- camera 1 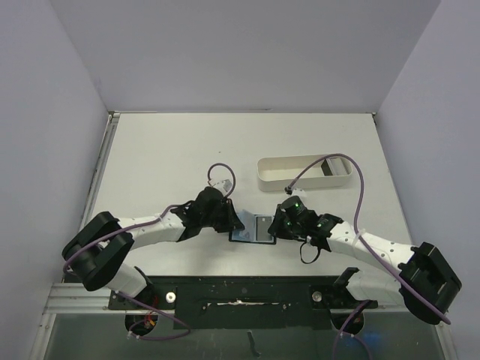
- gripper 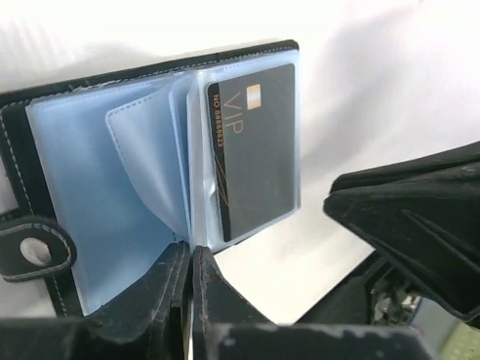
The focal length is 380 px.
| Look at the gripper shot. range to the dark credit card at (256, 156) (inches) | 7.2 |
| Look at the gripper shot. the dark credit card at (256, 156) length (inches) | 3.0 |
